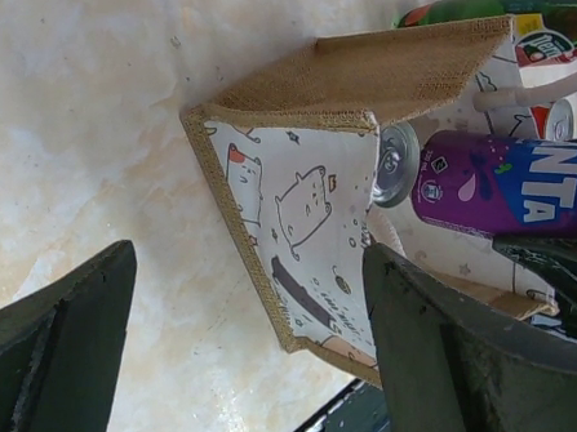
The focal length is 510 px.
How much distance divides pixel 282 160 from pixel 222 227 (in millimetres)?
101

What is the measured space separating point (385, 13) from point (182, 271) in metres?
0.285

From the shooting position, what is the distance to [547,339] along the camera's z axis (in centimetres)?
8.5

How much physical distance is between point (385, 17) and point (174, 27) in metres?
0.211

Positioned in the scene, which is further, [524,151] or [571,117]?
[571,117]

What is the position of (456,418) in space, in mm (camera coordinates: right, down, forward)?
(27, 33, 86)

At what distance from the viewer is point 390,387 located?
125mm

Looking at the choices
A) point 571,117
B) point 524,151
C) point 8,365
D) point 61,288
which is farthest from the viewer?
point 571,117

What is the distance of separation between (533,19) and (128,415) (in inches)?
15.75

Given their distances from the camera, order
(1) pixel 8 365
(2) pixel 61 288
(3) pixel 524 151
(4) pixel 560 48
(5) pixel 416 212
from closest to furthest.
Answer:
(1) pixel 8 365 < (2) pixel 61 288 < (3) pixel 524 151 < (5) pixel 416 212 < (4) pixel 560 48

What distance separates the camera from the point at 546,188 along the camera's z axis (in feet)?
0.903

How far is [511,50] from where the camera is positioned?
28.1 centimetres

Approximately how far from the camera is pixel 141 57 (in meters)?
0.304

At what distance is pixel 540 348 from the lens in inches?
3.10

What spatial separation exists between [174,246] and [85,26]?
0.151 meters

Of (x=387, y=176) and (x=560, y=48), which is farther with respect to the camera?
(x=560, y=48)

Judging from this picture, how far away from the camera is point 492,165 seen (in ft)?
0.982

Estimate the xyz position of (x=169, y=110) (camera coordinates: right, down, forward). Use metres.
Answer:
(-0.078, -0.069, 0.322)

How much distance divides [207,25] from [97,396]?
0.905 ft

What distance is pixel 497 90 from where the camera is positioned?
1.008ft

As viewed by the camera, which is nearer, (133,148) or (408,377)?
(408,377)

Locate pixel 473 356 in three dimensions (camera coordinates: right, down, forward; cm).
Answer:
(2.8, 2.1, 8.0)

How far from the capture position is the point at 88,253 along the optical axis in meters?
0.302
